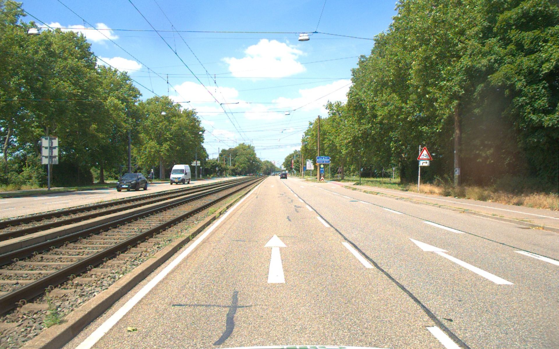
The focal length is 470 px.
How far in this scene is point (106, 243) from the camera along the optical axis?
10449mm

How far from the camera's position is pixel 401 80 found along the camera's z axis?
128ft

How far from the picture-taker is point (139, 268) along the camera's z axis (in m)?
7.02

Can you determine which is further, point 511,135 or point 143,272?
point 511,135

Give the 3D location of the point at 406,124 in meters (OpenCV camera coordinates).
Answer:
(11.08, -4.12, 42.57)

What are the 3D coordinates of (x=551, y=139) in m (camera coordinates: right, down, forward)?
(12.81, -1.46, 22.54)

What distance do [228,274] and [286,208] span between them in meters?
13.8

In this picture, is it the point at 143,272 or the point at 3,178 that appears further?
the point at 3,178

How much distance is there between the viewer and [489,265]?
8.18 metres

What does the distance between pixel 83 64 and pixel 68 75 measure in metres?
2.01

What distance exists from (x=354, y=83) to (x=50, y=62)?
111 ft

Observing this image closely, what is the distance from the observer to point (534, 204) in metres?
21.0

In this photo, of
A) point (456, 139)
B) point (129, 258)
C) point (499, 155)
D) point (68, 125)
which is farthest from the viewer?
point (68, 125)

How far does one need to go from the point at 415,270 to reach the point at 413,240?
358 cm

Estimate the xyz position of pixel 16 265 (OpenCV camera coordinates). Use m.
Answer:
(-4.46, 1.49, 7.82)

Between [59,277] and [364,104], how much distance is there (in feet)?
155

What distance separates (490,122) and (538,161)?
2.97 m

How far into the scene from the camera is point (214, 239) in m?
10.9

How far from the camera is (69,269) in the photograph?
7.62 m

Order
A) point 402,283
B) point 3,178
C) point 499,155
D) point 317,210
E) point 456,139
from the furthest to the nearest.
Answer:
point 3,178
point 456,139
point 499,155
point 317,210
point 402,283

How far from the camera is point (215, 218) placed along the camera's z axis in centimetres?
1508

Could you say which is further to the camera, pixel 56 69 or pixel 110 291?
pixel 56 69

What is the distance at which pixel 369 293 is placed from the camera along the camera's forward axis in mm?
6175
